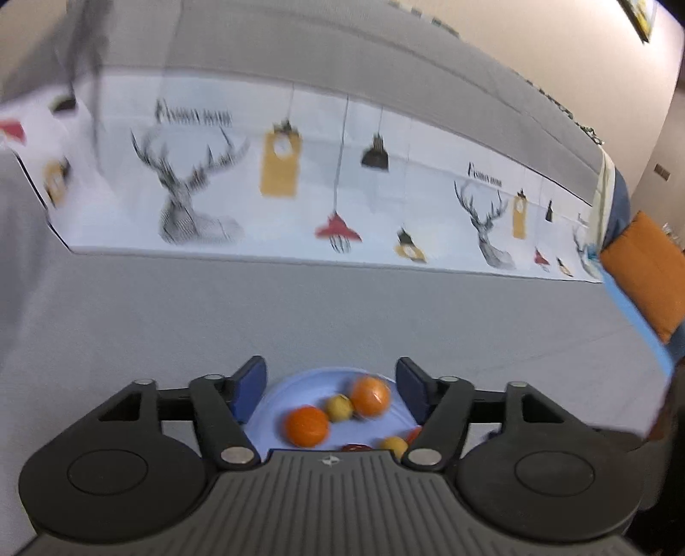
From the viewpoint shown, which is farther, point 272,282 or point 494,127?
point 494,127

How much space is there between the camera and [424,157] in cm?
57.5

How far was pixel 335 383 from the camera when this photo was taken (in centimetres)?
30.2

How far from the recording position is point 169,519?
0.038 metres

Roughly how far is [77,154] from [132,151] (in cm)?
9.6

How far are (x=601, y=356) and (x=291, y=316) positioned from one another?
27.10 inches

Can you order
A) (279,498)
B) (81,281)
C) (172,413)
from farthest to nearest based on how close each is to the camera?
(81,281) > (172,413) > (279,498)

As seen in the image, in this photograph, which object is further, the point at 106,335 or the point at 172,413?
the point at 106,335

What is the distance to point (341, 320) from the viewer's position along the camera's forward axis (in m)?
0.391

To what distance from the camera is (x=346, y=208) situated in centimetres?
53.7

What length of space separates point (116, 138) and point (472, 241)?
71.5 centimetres

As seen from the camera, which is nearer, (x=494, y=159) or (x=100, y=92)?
(x=100, y=92)

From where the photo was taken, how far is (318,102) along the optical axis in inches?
18.65

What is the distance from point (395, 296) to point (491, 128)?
490mm

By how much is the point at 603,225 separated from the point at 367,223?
1.165 metres

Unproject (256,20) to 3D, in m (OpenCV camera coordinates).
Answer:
(-0.126, -0.433, 0.373)

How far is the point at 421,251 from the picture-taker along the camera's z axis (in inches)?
22.57

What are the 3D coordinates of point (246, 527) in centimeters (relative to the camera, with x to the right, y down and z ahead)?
(-1.4, 4.0, 4.0)

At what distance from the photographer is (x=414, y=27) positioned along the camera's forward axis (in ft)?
1.499

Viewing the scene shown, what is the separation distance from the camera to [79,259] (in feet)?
1.032

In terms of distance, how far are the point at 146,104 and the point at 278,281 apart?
0.355m

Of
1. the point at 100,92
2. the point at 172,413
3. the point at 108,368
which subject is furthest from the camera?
the point at 100,92

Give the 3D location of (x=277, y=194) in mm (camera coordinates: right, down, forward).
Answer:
(-90, -147, 492)
